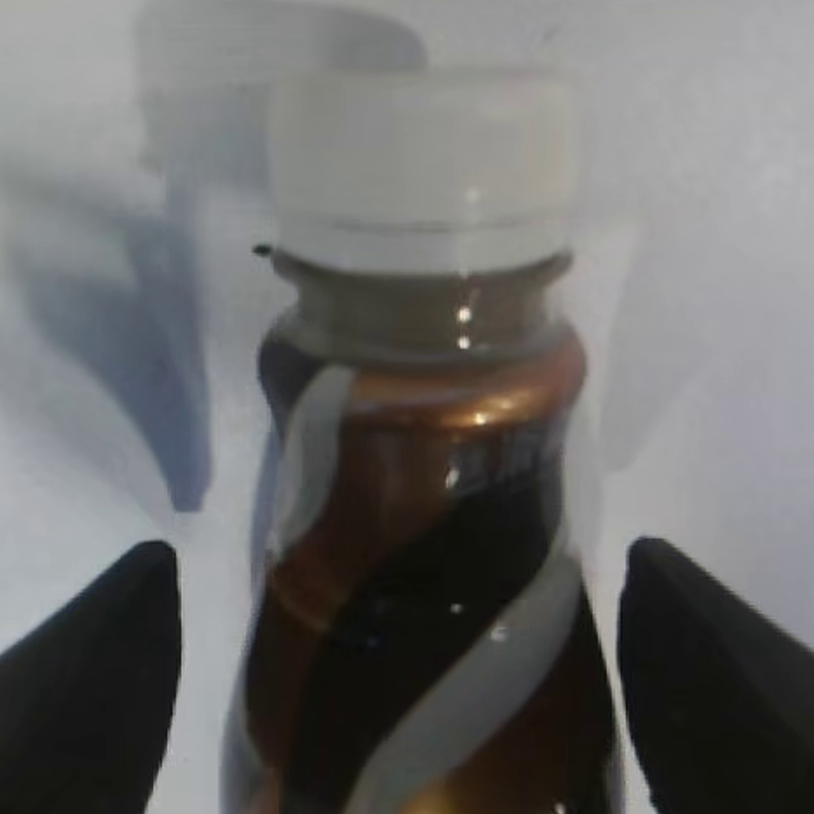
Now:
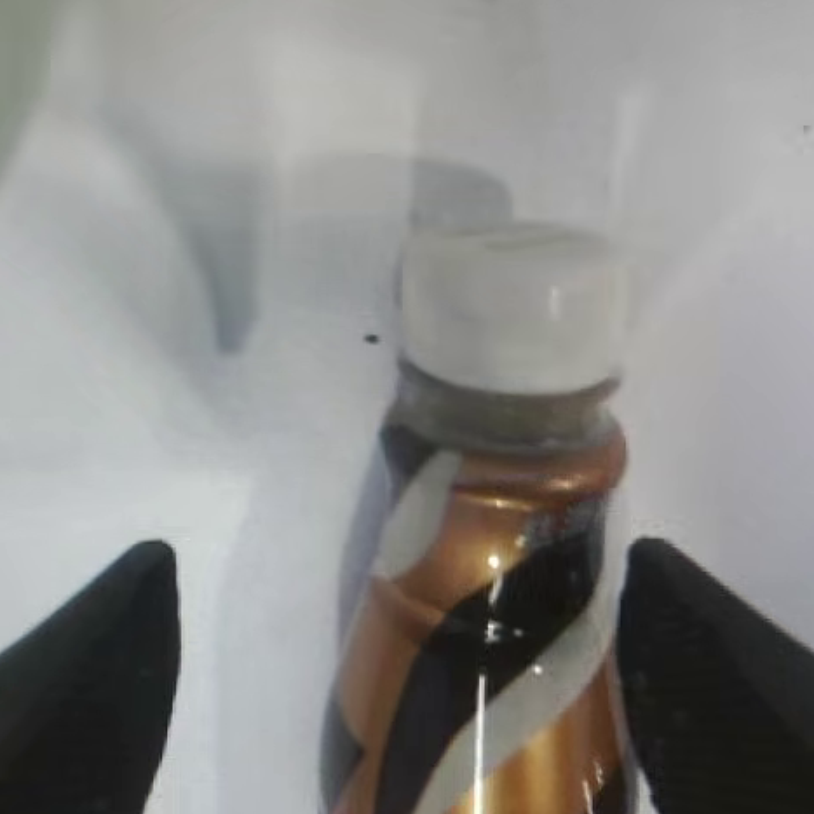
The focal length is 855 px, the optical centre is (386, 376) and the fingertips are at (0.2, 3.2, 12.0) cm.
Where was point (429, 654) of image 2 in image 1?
[337, 645]
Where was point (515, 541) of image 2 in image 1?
[438, 486]
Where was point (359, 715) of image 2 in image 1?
[260, 725]
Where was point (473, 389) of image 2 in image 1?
[365, 275]
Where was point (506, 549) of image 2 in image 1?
[428, 499]
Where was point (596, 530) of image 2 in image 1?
[548, 467]
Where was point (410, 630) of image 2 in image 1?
[310, 616]
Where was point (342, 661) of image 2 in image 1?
[241, 662]
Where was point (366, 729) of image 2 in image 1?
[267, 742]
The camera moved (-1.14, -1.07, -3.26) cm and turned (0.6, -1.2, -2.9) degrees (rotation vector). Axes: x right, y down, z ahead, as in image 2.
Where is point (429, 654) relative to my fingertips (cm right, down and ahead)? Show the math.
Same point in image 1: (337, 645)
Lens distortion: small
With the camera's turn undone = (337, 645) rotated by (-0.6, 1.2, 2.9) degrees = (341, 652)
Disparity in x = 341 - 429 = -88 px
Pixels from centre = 341 - 386 = -45 px
Depth = (focal length * move right - pixels from centre * move ahead) / disparity = (855 * (-1.14) - (-45) * (-3.26)) / (-88) = (-974.7 - 146.7) / (-88) = -1121.4 / (-88) = 12.7 cm
Right of the camera = (x - centre x) * depth / focal length = (429 - 386) * 12.7 / 855 = 0.6 cm
Down from the camera = (y - centre y) * depth / focal length = (654 - 376) * 12.7 / 855 = 4.1 cm
From the fingertips = (right, down, depth) - fingertips = (0.6, 4.1, 12.7) - (0.2, 3.2, 12.0) = (0.4, 0.9, 0.7) cm
Would closing now pinch that exact spot? maybe
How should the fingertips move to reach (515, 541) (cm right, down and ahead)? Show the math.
Same point in image 1: (438, 486)
Lens distortion: small
With the camera's turn undone = (438, 486) rotated by (-0.6, 1.2, 2.9) degrees = (450, 498)
Disparity in x = 450 - 515 = -65 px
Pixels from centre = 450 - 386 = 64 px
Depth = (focal length * move right - pixels from centre * move ahead) / disparity = (855 * (-1.14) - 64 * (-3.26)) / (-65) = (-974.7 - (-208.64)) / (-65) = -766.06 / (-65) = 11.8 cm
Right of the camera = (x - centre x) * depth / focal length = (515 - 386) * 11.8 / 855 = 1.8 cm
Down from the camera = (y - centre y) * depth / focal length = (541 - 376) * 11.8 / 855 = 2.3 cm
From the fingertips = (right, down, depth) - fingertips = (1.8, 2.3, 11.8) - (0.2, 3.2, 12.0) = (1.6, -0.9, -0.2) cm
Would closing now pinch that exact spot? yes
